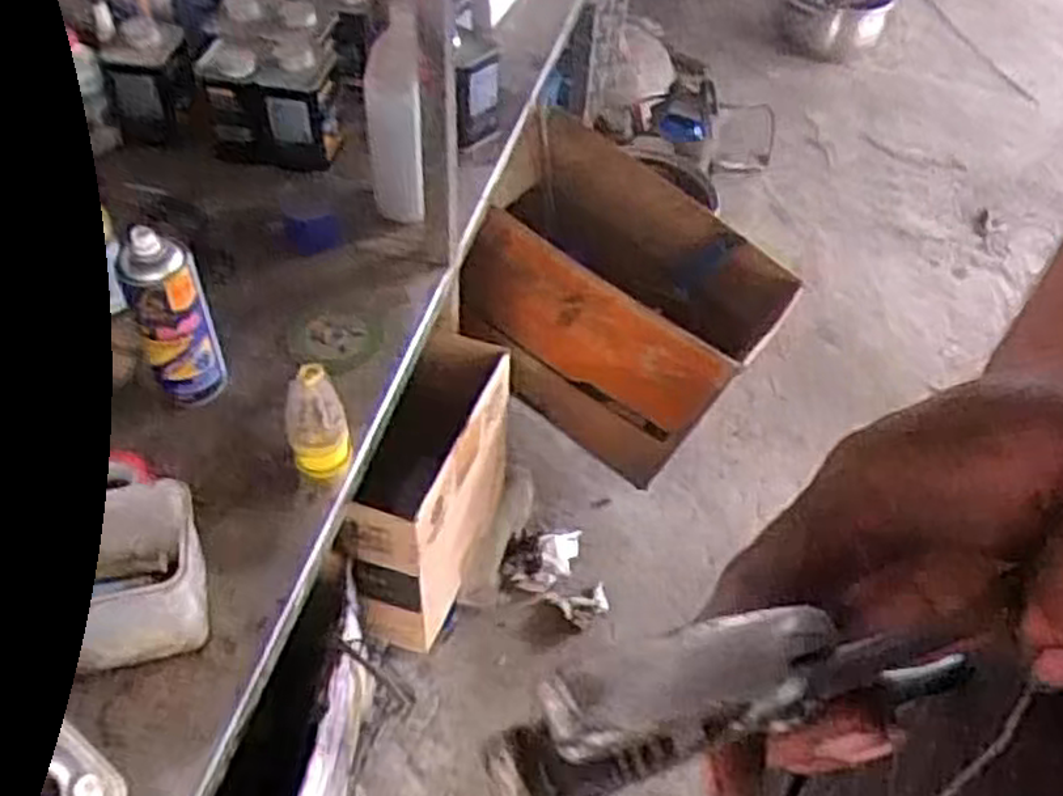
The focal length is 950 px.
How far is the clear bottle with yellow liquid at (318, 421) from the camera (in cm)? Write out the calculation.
Edge pixels: (304, 364), (327, 479)
Real size ≈ 10.3 cm
Size in pixels = sqrt((327 - 304)^2 + (479 - 364)^2) = 117 px
Depth = focal length * real size / size in pixels = 950 * 10.3 / 117 = 83.6 cm
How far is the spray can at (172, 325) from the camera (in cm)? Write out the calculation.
Edge pixels: (142, 224), (199, 404)
Real size ≈ 17.1 cm
Size in pixels = sqrt((199 - 142)^2 + (404 - 224)^2) = 189 px
Depth = focal length * real size / size in pixels = 950 * 17.1 / 189 = 86.0 cm
